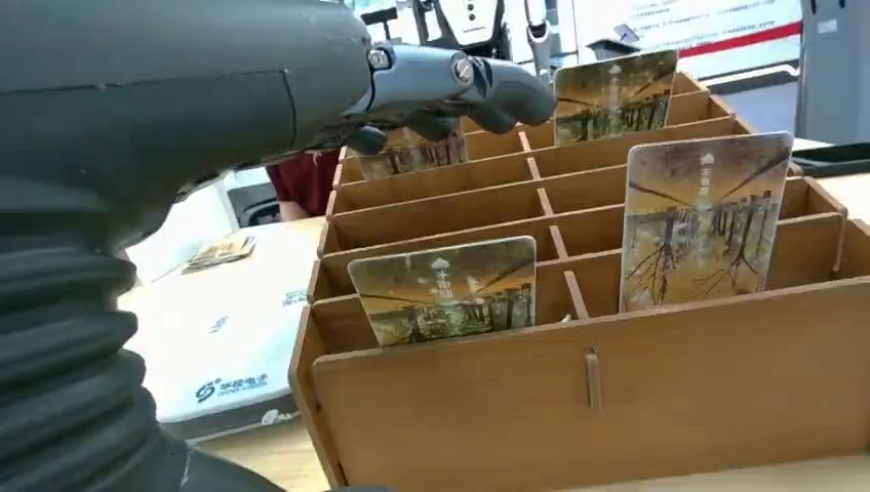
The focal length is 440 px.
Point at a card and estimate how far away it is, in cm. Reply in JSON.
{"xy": [708, 181], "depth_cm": 14.1}
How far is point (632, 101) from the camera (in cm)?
19.5
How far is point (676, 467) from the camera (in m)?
0.156
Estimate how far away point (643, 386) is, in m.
0.143
